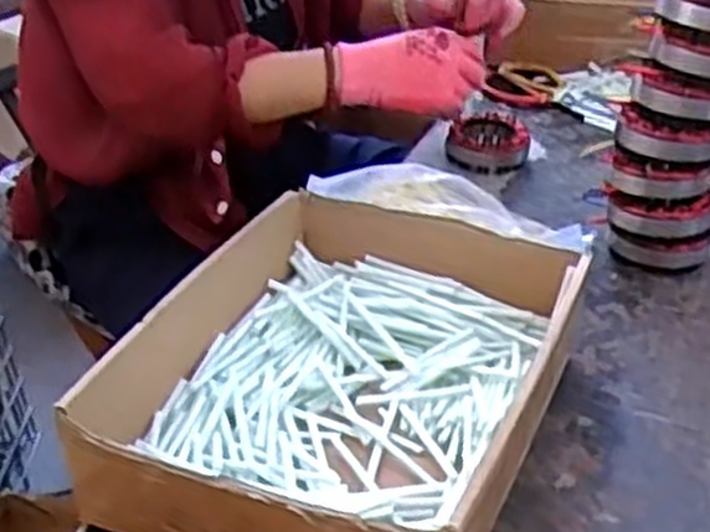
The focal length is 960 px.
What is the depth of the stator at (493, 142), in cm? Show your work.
Endpoints: (444, 142), (531, 142)
Physical span ≈ 9.0 cm
Span in pixels = 531 - 444 = 87 px
Distance from the camera = focal length × physical span / span in pixels = 960 × 9.0 / 87 = 99.3 cm
